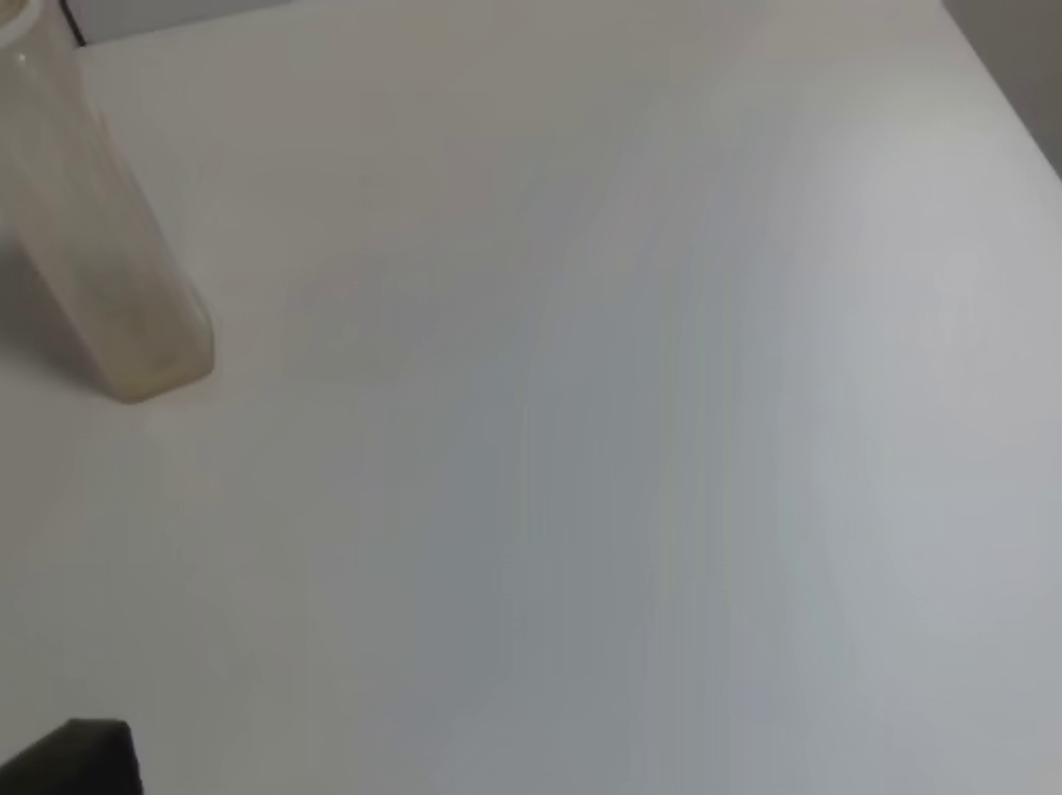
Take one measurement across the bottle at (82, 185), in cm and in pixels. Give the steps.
Real size ≈ 4.3 cm
Endpoints: (7, 222), (127, 164)
Apparent size = √((127 - 7)² + (222 - 164)²) = 133 px
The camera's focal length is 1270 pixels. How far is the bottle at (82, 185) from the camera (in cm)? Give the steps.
Depth = focal length · real size / apparent size = 1270 · 4.3 / 133 = 41.1 cm
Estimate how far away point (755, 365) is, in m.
0.47
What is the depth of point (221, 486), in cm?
45.1
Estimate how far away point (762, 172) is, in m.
0.54
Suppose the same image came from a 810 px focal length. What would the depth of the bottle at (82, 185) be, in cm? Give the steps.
Depth = focal length · real size / apparent size = 810 · 4.3 / 133 = 26.2 cm
